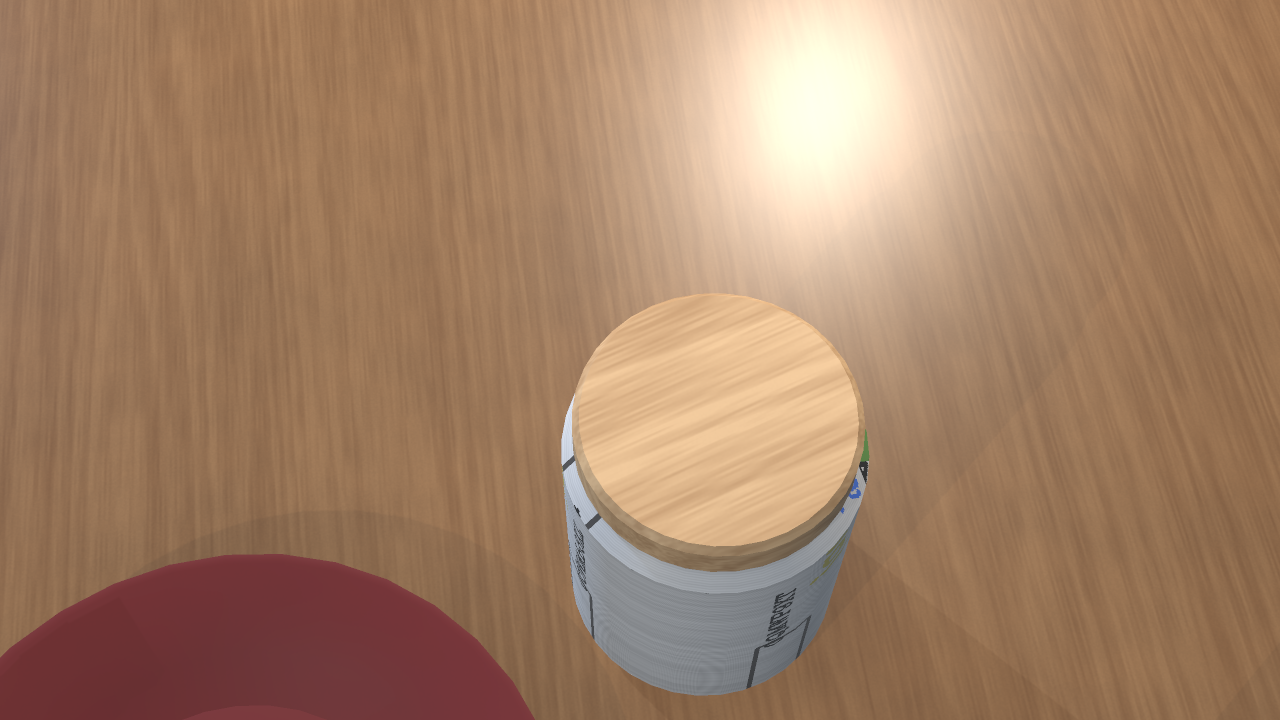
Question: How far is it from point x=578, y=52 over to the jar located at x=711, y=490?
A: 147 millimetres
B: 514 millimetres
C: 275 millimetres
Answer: C

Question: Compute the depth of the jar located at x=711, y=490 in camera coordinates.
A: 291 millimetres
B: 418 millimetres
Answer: B

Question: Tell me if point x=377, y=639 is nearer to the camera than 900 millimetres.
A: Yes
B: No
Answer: A

